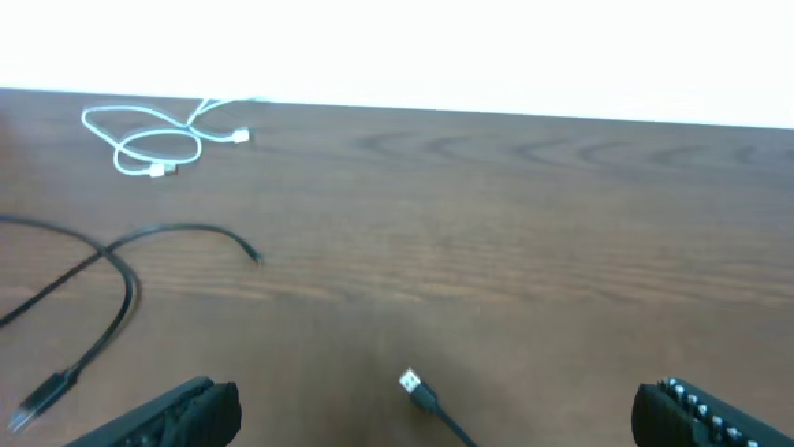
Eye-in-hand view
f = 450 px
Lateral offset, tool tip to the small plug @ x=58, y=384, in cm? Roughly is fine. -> left 27 centimetres
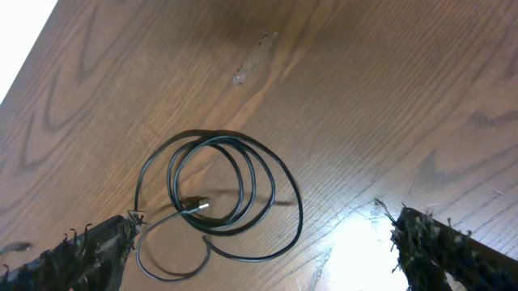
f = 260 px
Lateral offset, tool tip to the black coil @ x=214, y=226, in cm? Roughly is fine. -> left 6 centimetres
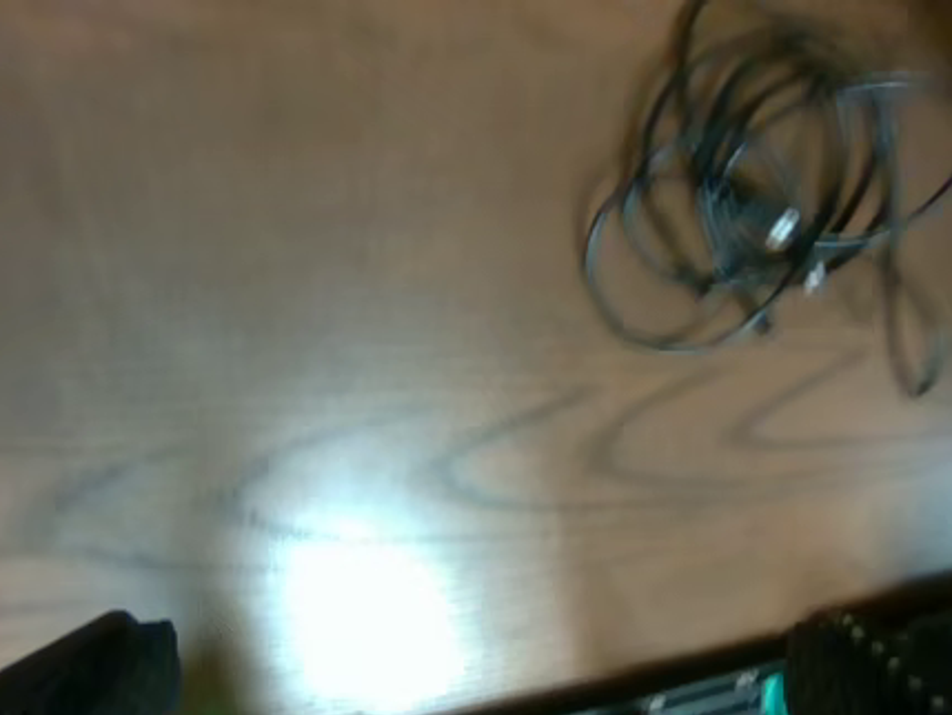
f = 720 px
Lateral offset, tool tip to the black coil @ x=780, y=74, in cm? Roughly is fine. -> right 16 centimetres
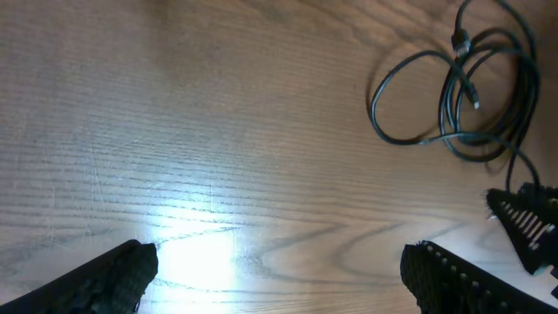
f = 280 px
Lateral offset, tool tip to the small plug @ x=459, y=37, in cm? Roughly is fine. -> right 18 centimetres
